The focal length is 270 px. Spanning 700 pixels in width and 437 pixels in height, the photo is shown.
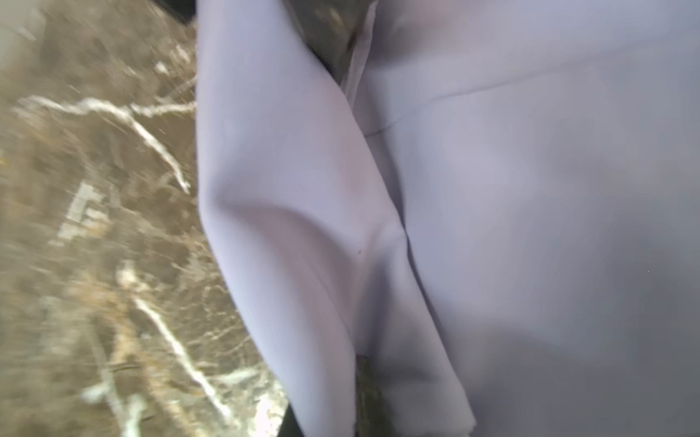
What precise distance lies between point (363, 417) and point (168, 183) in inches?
6.23

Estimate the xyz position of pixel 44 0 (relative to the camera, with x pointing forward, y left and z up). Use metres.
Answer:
(0.268, 0.320, 0.212)

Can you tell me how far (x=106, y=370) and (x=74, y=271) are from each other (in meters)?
0.07

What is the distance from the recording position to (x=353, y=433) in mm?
69

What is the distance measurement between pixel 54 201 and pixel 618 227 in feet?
1.01

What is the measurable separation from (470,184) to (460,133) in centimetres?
1.9

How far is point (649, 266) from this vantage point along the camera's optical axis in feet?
0.29

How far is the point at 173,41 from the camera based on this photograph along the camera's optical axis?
0.19 metres

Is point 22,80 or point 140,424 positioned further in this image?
point 22,80

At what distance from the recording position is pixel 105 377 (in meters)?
0.14

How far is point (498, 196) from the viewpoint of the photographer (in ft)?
0.33

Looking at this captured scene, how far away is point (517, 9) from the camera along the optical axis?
0.11m

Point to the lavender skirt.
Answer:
[540,229]

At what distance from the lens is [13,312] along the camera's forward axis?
0.547 ft

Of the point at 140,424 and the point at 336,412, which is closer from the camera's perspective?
the point at 336,412

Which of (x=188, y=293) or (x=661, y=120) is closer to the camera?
(x=661, y=120)

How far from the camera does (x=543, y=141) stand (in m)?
0.10

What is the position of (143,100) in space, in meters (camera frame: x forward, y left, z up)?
(0.183, 0.144, 0.077)
